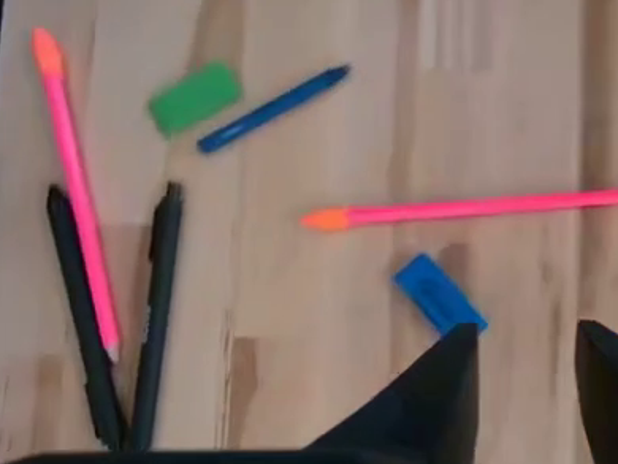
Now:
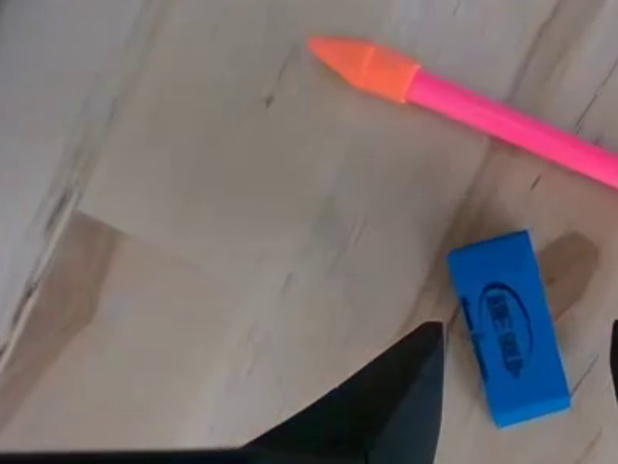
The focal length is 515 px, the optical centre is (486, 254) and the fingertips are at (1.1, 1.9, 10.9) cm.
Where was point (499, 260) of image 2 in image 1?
[420, 271]
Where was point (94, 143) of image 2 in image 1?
[232, 305]
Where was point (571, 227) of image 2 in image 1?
[447, 241]
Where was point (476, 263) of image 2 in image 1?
[404, 273]
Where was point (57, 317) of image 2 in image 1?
[242, 389]
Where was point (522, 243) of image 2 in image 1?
[426, 258]
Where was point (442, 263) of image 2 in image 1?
[394, 284]
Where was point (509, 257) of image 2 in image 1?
[424, 267]
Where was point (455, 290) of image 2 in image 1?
[405, 293]
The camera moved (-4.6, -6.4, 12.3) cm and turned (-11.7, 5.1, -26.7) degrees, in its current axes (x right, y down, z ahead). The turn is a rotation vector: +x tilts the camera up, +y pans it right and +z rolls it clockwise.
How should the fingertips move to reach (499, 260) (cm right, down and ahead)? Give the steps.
Match in image 1: (420, 271)
Lens distortion: small
Corrected for the turn = (420, 271) rotated by (11.7, -5.1, 26.7) degrees = (397, 124)
Parallax in y = 124 - 260 = -136 px
Pixels from centre = 124 - 254 = -130 px
Depth = (focal length * move down - pixels from centre * move ahead) / parallax = (515 * (-6.4) - (-130) * 12.3) / (-136) = (-3296 - (-1599)) / (-136) = -1697 / (-136) = 12.5 cm
Right of the camera = (x - centre x) * depth / focal length = (499 - 486) * 12.5 / 515 = 0.3 cm
Down from the camera = (y - centre y) * depth / focal length = (260 - 254) * 12.5 / 515 = 0.1 cm
Offset = (right, down, depth) - fingertips = (0.3, 0.1, 12.5) - (1.1, 1.9, 10.9) = (-0.8, -1.8, 1.6) cm
If I closed now, would that point be between the fingertips? no
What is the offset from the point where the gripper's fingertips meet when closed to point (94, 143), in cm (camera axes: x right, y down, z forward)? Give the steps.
Match in image 1: (232, 305)
Lens distortion: small
Corrected for the turn = (232, 305) rotated by (11.7, -5.1, 26.7) degrees = (196, 63)
Parallax in x = 196 - 94 = 102 px
Pixels from centre = 196 - 486 = -290 px
Depth = (focal length * move right - pixels from centre * move ahead) / parallax = (515 * (-4.6) - (-290) * 12.3) / 102 = (-2369 - (-3567)) / 102 = 1198 / 102 = 11.7 cm
Right of the camera = (x - centre x) * depth / focal length = (94 - 486) * 11.7 / 515 = -8.9 cm
Down from the camera = (y - centre y) * depth / focal length = (143 - 254) * 11.7 / 515 = -2.5 cm
Offset = (right, down, depth) - fingertips = (-8.9, -2.5, 11.7) - (1.1, 1.9, 10.9) = (-10.0, -4.4, 0.8) cm
If I closed now, would that point be between the fingertips? no
